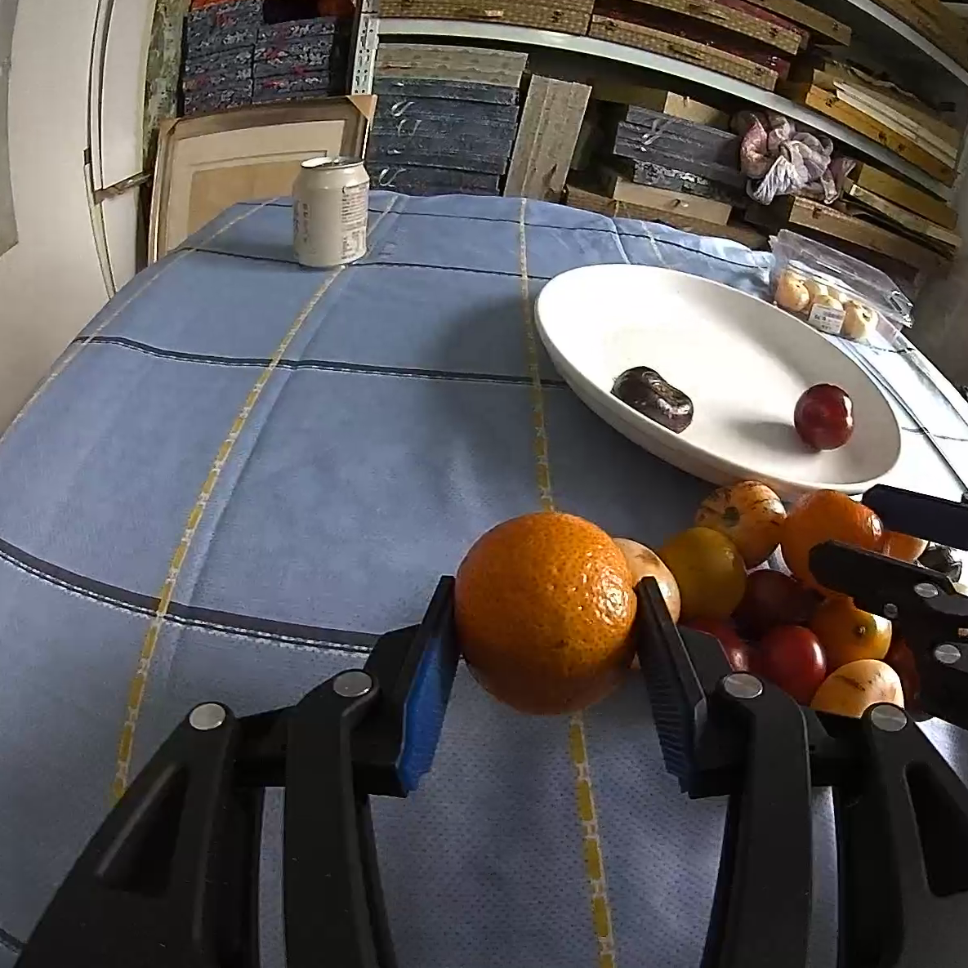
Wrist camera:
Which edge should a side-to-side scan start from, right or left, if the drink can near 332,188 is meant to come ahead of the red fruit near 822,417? left
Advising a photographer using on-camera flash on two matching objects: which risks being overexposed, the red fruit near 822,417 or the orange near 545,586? the orange
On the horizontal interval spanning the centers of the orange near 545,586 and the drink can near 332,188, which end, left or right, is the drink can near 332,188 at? left
